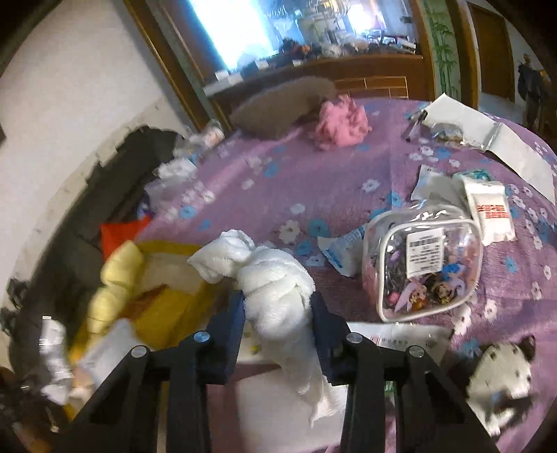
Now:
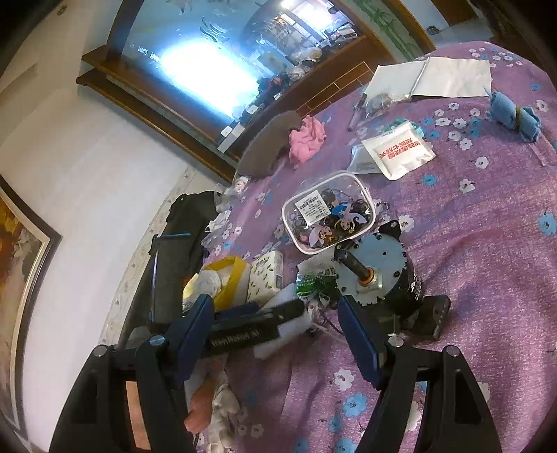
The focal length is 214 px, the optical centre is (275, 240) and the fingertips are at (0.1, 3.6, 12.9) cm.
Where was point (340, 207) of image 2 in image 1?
[454, 266]
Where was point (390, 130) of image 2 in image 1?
[484, 181]
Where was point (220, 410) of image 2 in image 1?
out of view
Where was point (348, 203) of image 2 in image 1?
[462, 266]
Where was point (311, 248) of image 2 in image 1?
[394, 313]
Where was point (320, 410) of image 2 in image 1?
out of view
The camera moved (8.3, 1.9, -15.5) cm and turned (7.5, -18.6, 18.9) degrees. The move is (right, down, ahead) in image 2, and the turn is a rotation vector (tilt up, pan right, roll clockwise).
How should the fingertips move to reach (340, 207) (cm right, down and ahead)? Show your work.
Match in image 1: (454, 266)
Lens distortion: too large to triangulate
Estimated depth ≈ 21.7 cm
Right of the camera ≈ 7.0 cm
Down from the camera ≈ -3.5 cm
From the fingertips = (right, down, depth) − fingertips = (7.0, -3.5, 21.7) − (0.1, 3.6, 12.9) = (6.9, -7.1, 8.8) cm
Would the fingertips close on that exact spot? no
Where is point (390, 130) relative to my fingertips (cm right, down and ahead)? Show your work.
Match in image 1: (484, 181)
Lens distortion: too large to triangulate
Estimated depth ≈ 23.5 cm
Right of the camera ≈ 15.8 cm
Down from the camera ≈ -15.2 cm
From the fingertips = (right, down, depth) − fingertips = (15.8, -15.2, 23.5) − (0.1, 3.6, 12.9) = (15.7, -18.8, 10.6) cm
Would the fingertips close on that exact spot? no
